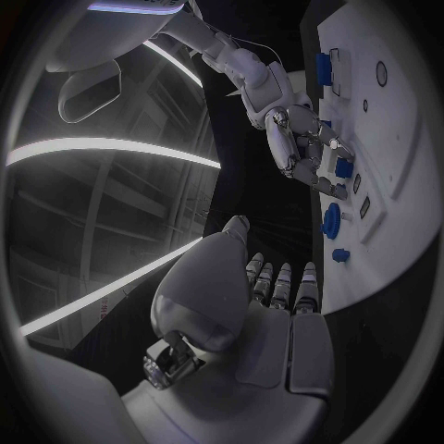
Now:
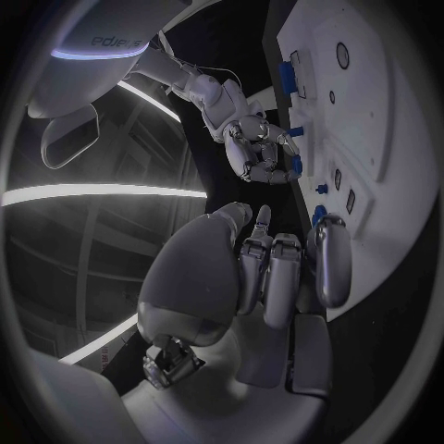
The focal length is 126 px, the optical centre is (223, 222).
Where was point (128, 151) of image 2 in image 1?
[144, 109]
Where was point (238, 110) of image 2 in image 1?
moved
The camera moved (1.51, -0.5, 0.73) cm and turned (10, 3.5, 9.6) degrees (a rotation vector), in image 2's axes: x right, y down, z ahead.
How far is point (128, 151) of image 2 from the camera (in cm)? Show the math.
In image 1: (144, 109)
Lens distortion: too large to triangulate
Depth by eye ≈ 205.0 cm
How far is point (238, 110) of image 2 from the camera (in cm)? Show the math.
In image 1: it moved, so can't triangulate
Depth by eye ≈ 21.3 cm
